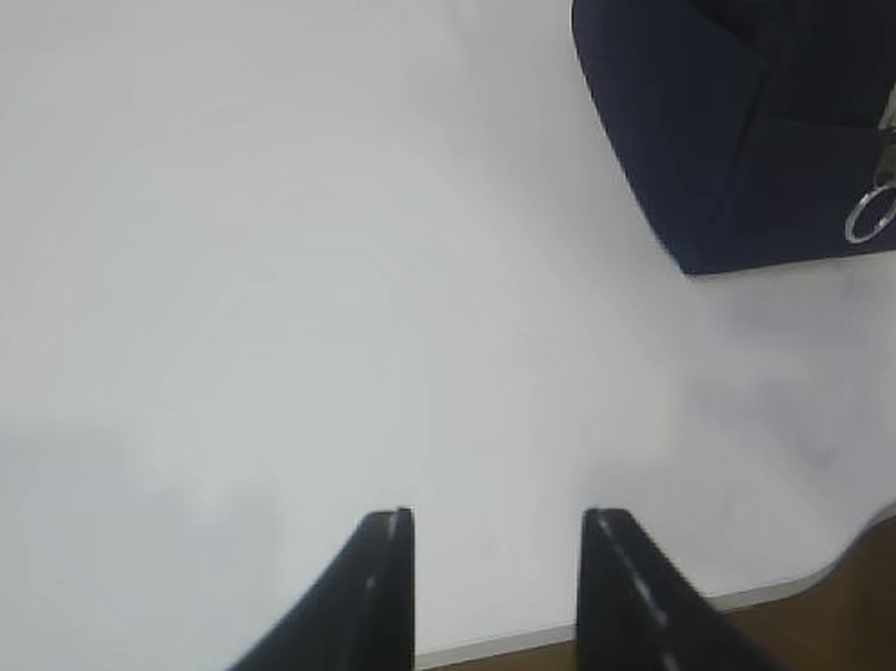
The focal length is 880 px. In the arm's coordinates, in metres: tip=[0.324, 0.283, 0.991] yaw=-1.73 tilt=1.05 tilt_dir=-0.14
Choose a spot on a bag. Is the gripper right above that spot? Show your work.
Bag: pixel (774, 80)
Going straight down, the gripper lands: below the picture
Offset right in the picture ≈ 0.102 m
Offset up in the picture ≈ 0.237 m
Picture right, in the arm's axes = (cos(yaw), sin(yaw)) = (cos(-1.73), sin(-1.73)) = (-0.159, -0.987)
Picture up, in the arm's axes = (-sin(yaw), cos(yaw)) = (0.987, -0.159)
Move = offset right × picture right + offset up × picture up = 0.102 × (-0.159, -0.987) + 0.237 × (0.987, -0.159) = (0.218, -0.138) m
Goal = tip + move = (0.324, 0.283) + (0.218, -0.138) = (0.542, 0.145) m
Length of the move = √(0.218² + (-0.138)²) = 0.258 m
Lined up (within 0.02 m)? 0.258 ≥ 0.02, so no
